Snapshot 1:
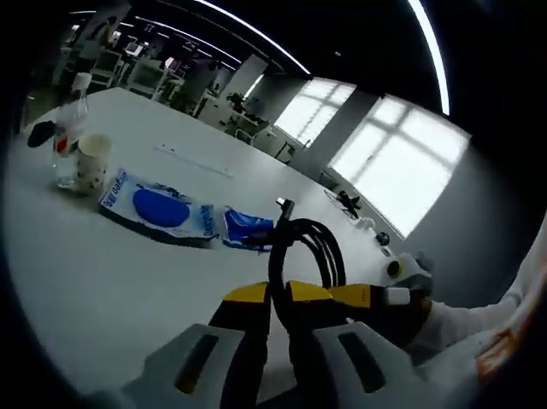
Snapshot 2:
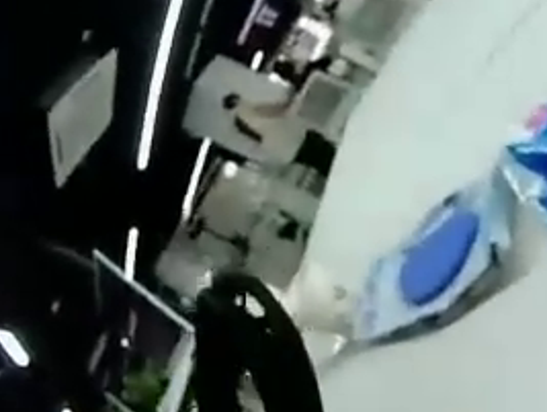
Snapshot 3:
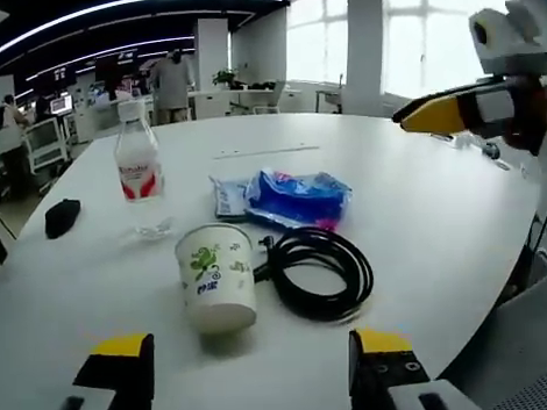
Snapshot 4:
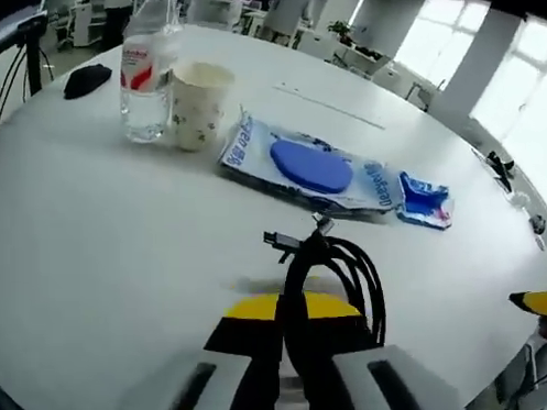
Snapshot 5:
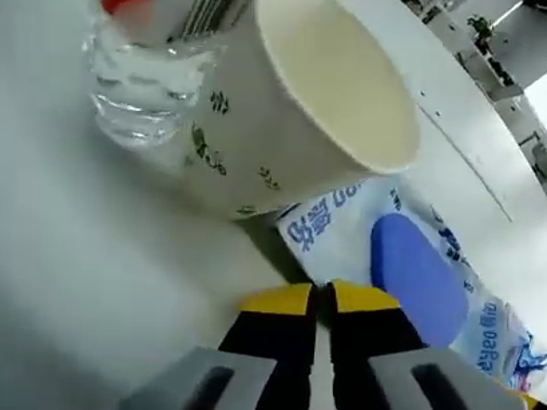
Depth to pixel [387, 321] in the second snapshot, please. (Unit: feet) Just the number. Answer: 1.3
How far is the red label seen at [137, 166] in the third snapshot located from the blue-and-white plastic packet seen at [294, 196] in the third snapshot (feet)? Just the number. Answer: 0.7
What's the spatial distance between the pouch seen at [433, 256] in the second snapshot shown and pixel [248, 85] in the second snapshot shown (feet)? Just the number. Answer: 17.2
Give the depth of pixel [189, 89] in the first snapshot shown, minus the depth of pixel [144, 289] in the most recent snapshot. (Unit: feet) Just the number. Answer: 6.4
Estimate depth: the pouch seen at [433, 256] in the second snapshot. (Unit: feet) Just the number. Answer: 1.2
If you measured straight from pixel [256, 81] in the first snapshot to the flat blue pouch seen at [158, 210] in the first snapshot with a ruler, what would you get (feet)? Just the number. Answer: 20.5
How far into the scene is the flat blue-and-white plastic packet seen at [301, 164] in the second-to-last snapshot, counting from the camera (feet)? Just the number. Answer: 0.9
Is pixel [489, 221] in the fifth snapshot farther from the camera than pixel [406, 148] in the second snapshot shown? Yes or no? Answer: No
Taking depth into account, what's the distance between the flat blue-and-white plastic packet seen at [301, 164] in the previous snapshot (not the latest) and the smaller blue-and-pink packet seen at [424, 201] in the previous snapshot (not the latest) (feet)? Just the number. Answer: 0.7
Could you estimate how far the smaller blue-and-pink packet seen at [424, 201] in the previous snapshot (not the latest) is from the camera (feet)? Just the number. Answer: 1.0
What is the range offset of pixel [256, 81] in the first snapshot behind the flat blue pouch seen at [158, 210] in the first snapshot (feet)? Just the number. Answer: 15.5
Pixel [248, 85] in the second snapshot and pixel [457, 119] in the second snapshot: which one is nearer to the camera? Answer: pixel [457, 119] in the second snapshot
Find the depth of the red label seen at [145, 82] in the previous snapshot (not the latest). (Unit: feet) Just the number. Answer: 0.5
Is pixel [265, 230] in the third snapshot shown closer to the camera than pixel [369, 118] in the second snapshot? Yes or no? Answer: Yes
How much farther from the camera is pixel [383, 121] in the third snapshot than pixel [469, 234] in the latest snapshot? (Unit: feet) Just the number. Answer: 3.6
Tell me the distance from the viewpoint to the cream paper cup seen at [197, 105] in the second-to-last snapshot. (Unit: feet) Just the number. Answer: 0.6
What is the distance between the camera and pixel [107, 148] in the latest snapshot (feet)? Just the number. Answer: 0.4
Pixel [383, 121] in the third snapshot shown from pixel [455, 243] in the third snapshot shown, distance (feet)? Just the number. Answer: 4.1
